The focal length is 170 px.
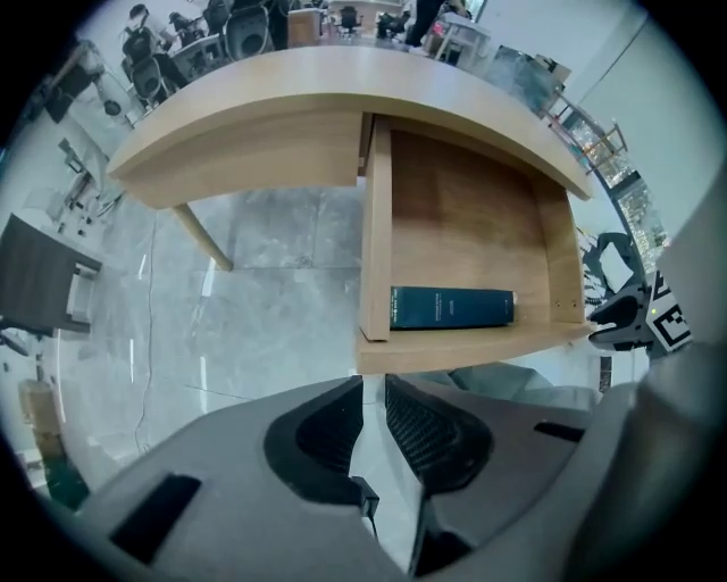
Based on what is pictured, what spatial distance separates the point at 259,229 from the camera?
1.691 ft

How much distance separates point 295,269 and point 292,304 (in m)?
0.105

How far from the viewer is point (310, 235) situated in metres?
0.531

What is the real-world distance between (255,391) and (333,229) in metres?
0.558

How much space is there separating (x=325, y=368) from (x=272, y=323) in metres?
0.200

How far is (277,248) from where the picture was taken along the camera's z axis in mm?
507

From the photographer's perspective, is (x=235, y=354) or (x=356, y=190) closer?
(x=235, y=354)

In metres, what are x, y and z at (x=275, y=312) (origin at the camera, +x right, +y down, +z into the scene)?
(-0.275, 0.060, 0.461)

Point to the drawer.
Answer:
(466,348)

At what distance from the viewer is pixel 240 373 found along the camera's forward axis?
406mm

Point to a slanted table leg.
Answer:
(205, 233)

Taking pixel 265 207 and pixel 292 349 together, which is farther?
pixel 265 207

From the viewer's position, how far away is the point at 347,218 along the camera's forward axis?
56.3 cm

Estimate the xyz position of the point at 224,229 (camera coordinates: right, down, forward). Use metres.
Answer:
(-0.536, -0.229, 0.502)

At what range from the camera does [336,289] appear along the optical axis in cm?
49.9

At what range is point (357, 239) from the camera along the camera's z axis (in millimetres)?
548

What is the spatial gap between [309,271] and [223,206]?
1.609 ft

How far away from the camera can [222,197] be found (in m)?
0.532
